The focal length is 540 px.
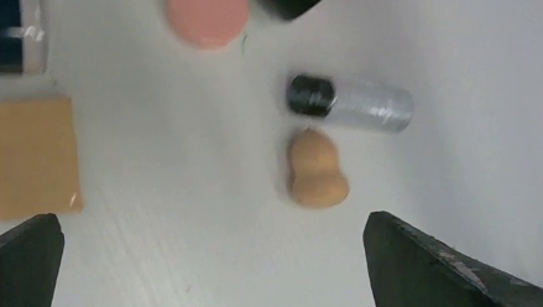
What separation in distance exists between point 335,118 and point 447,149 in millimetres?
121

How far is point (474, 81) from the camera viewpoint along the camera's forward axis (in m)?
0.491

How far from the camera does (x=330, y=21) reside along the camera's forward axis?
1.367 ft

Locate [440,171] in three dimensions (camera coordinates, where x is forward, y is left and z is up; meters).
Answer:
(0.461, -0.140, -0.015)

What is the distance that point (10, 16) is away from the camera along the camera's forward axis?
0.243 m

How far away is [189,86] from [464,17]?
276 millimetres

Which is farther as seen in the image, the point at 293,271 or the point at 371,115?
the point at 371,115

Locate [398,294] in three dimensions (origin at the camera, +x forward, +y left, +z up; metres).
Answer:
(0.124, -0.029, -0.032)

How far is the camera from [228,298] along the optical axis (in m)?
0.351

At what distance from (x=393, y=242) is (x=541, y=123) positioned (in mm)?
467

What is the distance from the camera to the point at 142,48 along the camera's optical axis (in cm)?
33.8

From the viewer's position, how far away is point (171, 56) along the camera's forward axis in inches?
13.68

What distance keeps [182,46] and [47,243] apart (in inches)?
9.43

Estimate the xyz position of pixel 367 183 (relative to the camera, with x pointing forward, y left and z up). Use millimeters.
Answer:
(420, -73, -23)

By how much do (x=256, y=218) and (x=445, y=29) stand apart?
24.8cm

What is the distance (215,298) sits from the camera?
34.7cm

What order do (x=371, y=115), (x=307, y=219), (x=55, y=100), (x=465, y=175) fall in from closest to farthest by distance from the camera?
(x=55, y=100) → (x=307, y=219) → (x=371, y=115) → (x=465, y=175)

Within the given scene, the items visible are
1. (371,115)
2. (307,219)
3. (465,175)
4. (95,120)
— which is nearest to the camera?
(95,120)

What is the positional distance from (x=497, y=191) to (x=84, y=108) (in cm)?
36.5

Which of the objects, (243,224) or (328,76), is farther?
(328,76)

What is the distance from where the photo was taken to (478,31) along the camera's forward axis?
500 mm

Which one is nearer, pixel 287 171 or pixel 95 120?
pixel 95 120

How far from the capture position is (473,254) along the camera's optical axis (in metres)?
0.471
